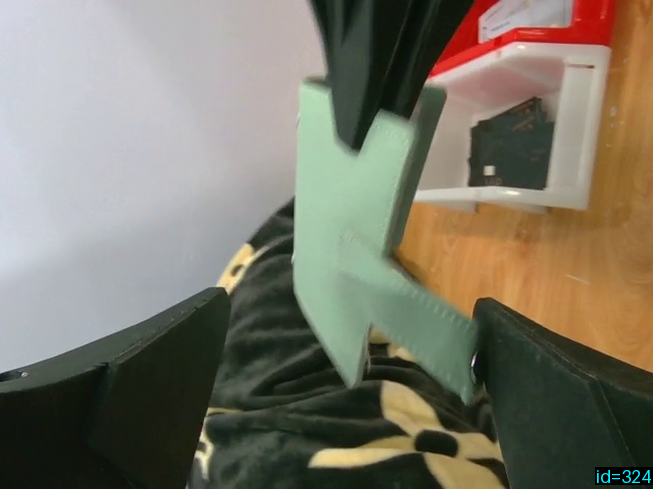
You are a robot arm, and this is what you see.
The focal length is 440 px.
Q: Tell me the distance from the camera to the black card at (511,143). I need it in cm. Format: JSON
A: {"answer_cm": 38.4}
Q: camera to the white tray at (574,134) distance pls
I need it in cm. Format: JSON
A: {"answer_cm": 31.2}
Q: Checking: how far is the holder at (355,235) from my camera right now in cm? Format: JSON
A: {"answer_cm": 16.3}
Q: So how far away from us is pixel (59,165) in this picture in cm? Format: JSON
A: {"answer_cm": 64.2}
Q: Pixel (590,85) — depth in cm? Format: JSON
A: {"answer_cm": 31.0}
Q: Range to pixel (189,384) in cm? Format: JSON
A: {"answer_cm": 12.5}
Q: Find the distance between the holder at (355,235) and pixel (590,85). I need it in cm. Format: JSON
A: {"answer_cm": 25.8}
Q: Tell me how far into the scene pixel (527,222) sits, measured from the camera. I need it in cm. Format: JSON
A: {"answer_cm": 38.7}
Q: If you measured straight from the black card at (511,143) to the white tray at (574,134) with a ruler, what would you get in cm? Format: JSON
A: {"answer_cm": 7.5}
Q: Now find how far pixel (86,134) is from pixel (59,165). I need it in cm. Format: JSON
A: {"answer_cm": 5.9}
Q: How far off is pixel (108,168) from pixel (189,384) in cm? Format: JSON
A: {"answer_cm": 62.7}
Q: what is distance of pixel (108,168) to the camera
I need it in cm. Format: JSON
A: {"answer_cm": 66.4}
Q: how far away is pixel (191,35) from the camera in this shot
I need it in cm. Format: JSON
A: {"answer_cm": 68.2}
